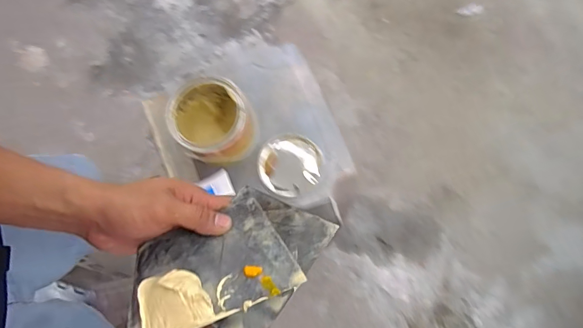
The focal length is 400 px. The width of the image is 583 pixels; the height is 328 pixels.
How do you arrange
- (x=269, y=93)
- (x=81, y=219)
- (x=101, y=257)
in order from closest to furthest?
(x=81, y=219), (x=269, y=93), (x=101, y=257)

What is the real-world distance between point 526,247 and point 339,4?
1098 millimetres

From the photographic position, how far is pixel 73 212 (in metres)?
0.326

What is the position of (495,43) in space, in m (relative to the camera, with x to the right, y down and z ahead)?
(0.756, -0.449, 1.488)

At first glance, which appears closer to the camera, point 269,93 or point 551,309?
point 269,93

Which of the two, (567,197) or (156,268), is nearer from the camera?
(156,268)

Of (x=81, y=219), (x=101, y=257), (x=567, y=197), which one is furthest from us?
(x=567, y=197)

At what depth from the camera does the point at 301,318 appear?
1.267 metres

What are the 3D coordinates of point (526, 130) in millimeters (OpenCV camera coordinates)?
(892, -128, 1522)

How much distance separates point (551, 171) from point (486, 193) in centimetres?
33.9

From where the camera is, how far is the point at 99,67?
1.511 metres

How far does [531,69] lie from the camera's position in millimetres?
1527

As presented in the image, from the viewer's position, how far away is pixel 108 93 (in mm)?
1469

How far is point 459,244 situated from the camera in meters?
1.334

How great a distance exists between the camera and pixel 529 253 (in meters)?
1.291

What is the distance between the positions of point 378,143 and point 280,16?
62.4 centimetres

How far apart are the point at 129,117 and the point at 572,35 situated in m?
1.727

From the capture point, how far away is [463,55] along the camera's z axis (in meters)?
1.449

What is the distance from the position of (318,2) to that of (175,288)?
1466mm

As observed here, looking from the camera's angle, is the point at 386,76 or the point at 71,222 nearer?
the point at 71,222

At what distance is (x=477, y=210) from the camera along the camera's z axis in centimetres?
133.0

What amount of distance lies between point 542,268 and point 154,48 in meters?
1.568

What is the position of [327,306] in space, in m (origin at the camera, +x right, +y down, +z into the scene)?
(0.114, 0.452, 1.272)
